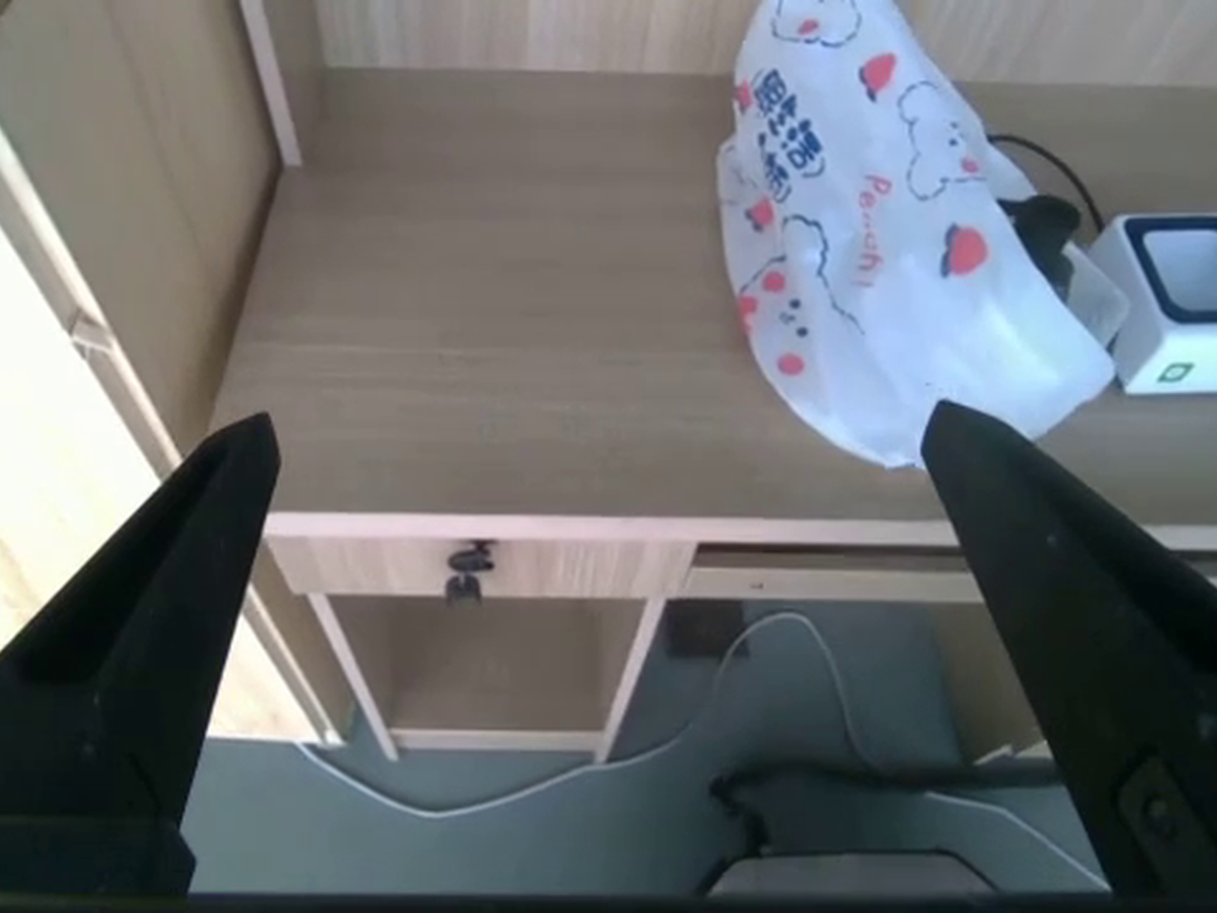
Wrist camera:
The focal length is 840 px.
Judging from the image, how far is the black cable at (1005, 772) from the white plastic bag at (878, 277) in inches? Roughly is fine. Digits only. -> 37
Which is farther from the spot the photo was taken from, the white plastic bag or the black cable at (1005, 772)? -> black cable
